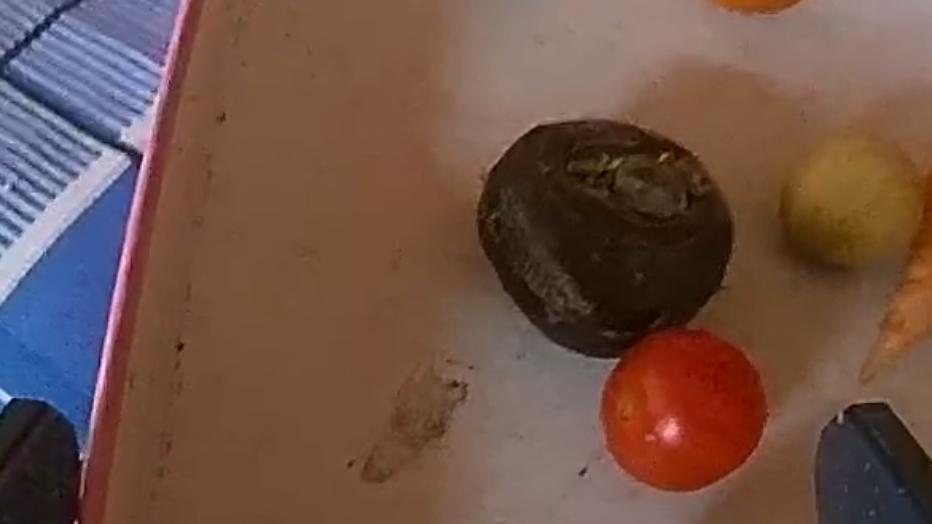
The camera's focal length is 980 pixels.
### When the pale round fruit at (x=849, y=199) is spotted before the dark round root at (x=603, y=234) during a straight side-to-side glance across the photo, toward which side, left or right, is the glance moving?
Left.

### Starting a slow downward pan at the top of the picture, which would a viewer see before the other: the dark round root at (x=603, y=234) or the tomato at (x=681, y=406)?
The dark round root.

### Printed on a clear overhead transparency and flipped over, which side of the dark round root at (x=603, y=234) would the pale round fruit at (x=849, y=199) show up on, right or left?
Left.

